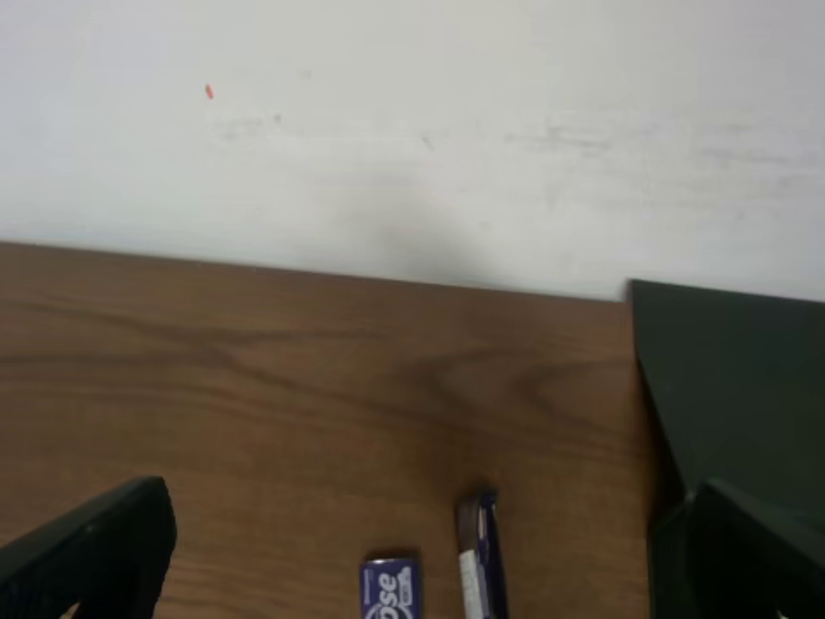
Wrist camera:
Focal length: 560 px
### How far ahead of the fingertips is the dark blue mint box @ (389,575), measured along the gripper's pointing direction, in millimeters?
Approx. 179 millimeters.

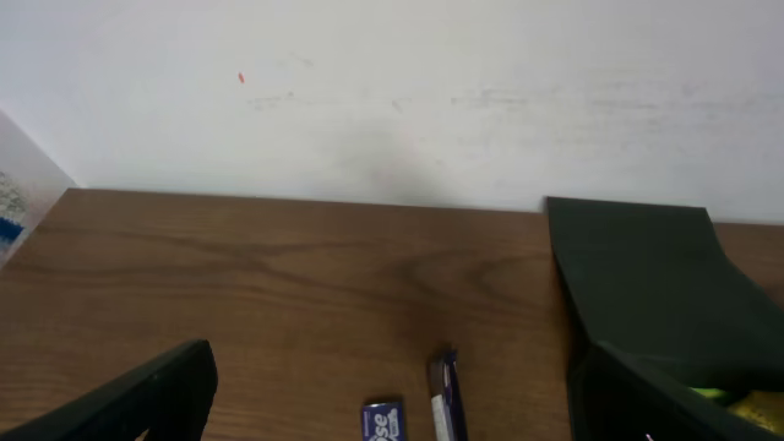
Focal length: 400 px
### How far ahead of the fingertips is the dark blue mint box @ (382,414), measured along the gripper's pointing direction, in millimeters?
Approx. 177 millimeters.

